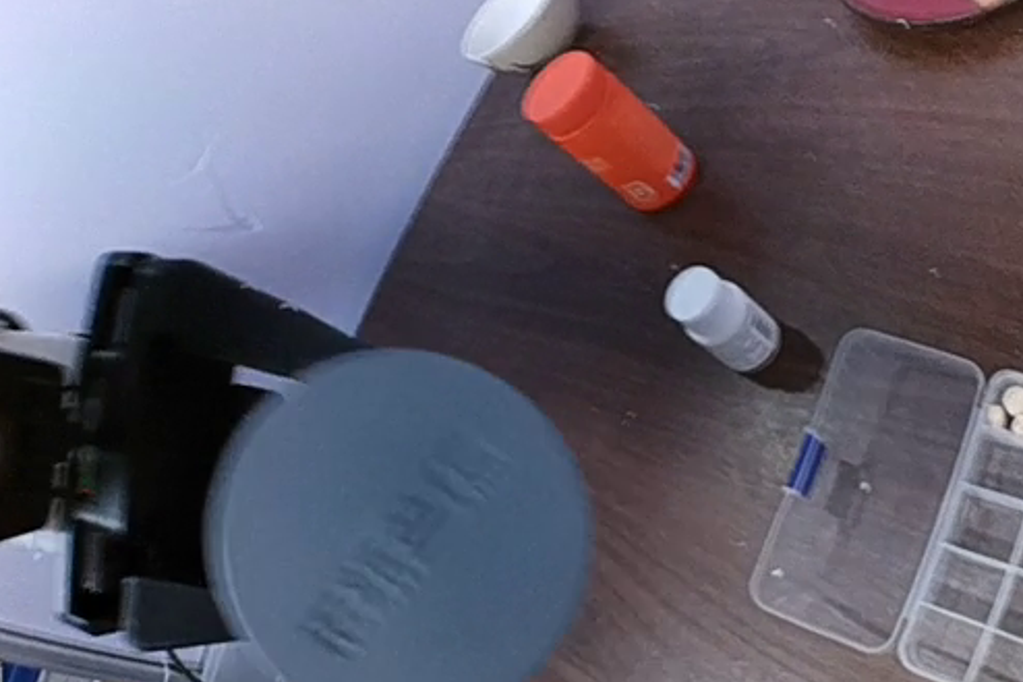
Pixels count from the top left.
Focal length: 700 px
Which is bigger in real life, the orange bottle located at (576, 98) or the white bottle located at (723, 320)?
the orange bottle
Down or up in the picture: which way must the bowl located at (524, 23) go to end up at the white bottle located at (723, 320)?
down
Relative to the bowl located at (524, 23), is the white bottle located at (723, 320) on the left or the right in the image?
right
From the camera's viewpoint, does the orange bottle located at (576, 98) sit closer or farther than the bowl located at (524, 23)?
closer
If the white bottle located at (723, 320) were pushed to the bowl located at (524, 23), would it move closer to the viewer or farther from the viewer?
farther
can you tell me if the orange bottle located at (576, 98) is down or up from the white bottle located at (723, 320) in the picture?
up
